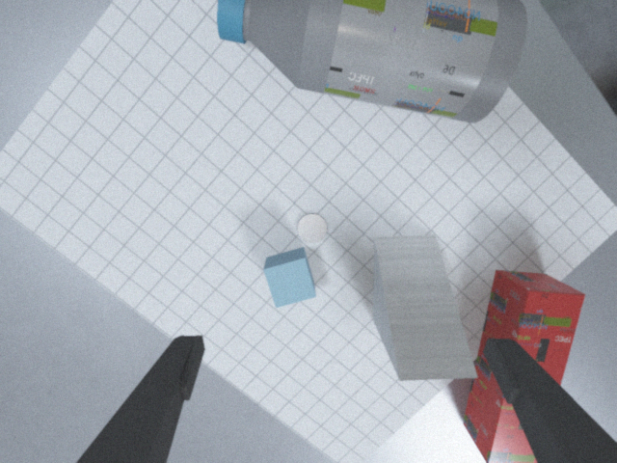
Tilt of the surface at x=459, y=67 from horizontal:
21°
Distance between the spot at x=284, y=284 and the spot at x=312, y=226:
4.6 cm
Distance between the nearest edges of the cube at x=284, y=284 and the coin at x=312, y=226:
0.4 cm
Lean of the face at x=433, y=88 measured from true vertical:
45°
